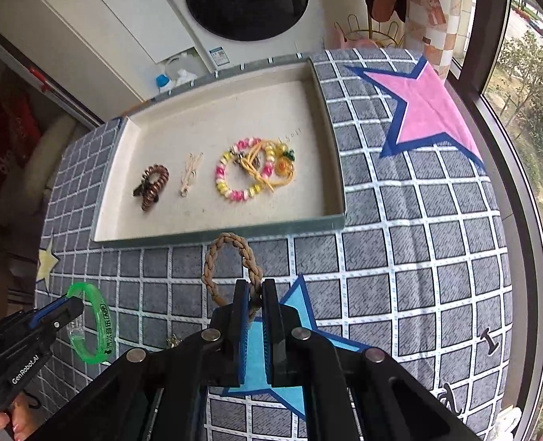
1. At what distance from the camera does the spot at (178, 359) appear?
58 millimetres.
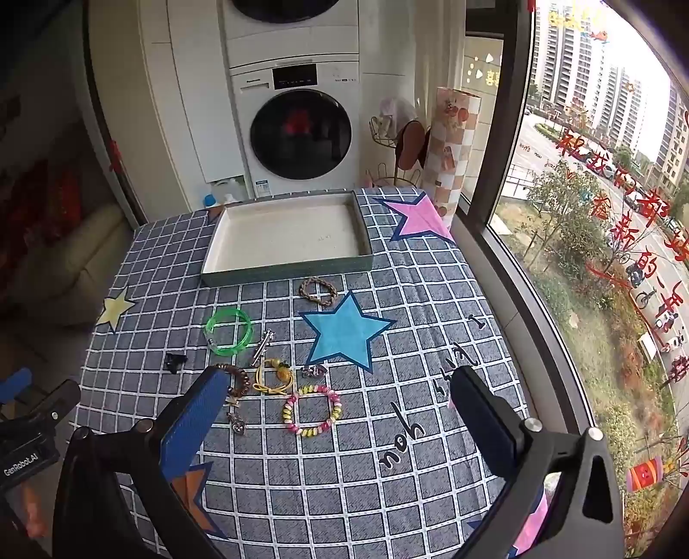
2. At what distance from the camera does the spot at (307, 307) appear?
400 millimetres.
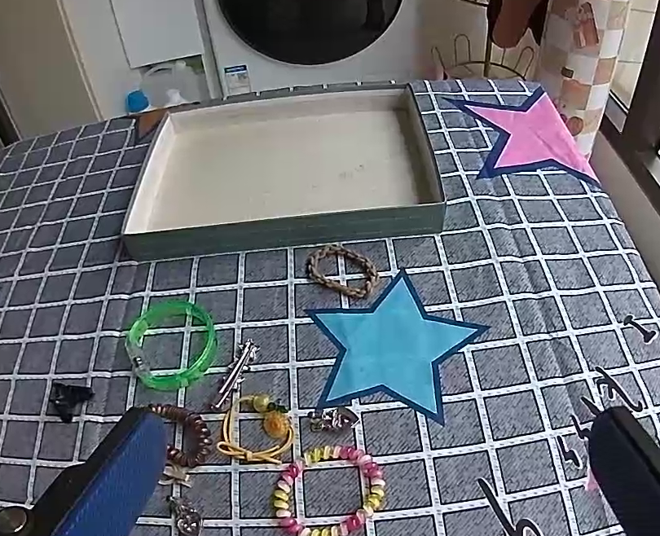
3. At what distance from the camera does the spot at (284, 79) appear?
1390 millimetres.
